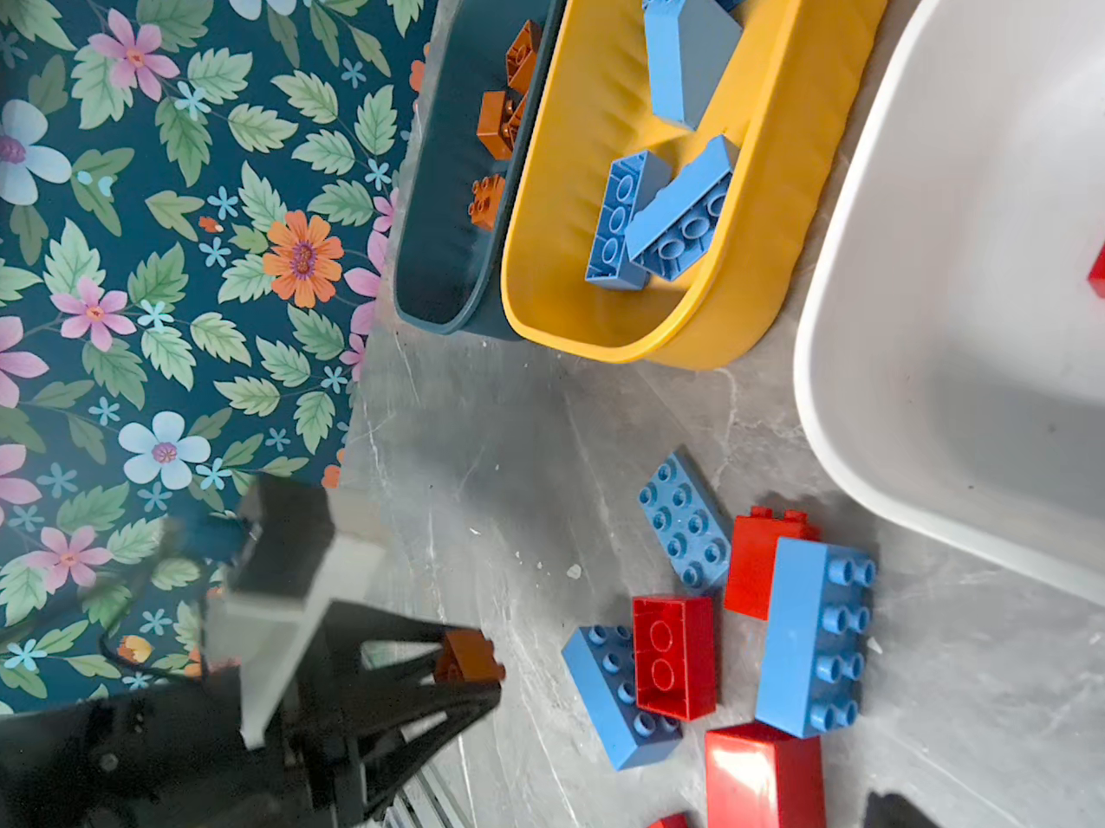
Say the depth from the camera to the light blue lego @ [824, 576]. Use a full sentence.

Measured from the camera, the light blue lego @ [824, 576] is 20.4 cm away.

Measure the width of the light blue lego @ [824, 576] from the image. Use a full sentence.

The width across the light blue lego @ [824, 576] works out to 3.3 cm.

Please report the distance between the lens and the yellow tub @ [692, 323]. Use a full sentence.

From the lens, the yellow tub @ [692, 323] is about 23.1 cm away.

